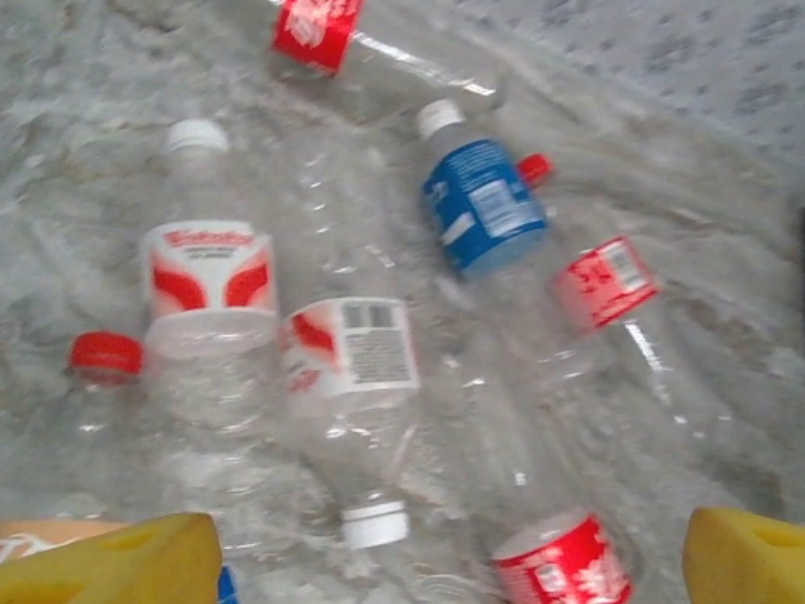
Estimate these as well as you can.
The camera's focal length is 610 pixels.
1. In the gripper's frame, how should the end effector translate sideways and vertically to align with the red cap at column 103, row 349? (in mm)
left: 154 / down: 56
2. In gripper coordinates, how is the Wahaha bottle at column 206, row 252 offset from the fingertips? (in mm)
left: 114 / down: 22 / forward: 200
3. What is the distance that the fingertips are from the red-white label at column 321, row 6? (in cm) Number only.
38.0
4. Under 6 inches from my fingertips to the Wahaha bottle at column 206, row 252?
No.
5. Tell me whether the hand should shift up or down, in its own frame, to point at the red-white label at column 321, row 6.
up
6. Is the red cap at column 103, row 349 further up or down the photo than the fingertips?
Up.
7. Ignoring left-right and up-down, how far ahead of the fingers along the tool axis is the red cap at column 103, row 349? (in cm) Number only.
16.6
